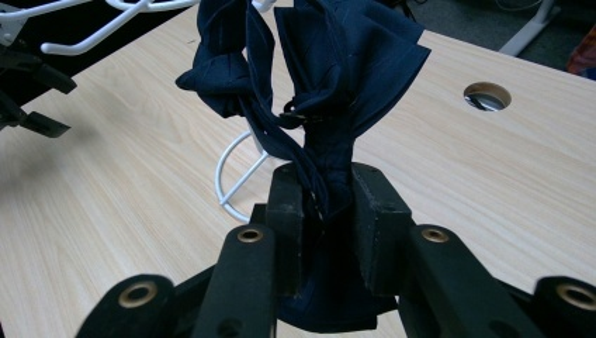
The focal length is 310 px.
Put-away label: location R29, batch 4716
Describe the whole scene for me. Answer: A black gripper is pinching a bunched-up dark blue cloth above a light wood-look table. White wire pieces are visible behind the cloth and at the upper left, and there is a round hole in the tabletop on the right. Another dark mechanical part shows at the left edge, and a dark floor is visible beyond the table.
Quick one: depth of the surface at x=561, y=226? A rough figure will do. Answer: 26 cm
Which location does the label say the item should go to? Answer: The label says it should go to location R29.
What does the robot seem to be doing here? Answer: It seems to be handling a piece of dark fabric at a white wire stand or rack, perhaps hanging it up or taking it off.
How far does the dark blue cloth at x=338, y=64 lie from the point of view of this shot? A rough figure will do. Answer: 9 cm
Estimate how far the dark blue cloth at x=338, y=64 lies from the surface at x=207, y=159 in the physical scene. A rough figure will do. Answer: 30 cm
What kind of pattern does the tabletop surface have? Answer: It has a pale wood-grain pattern with fine streaks.
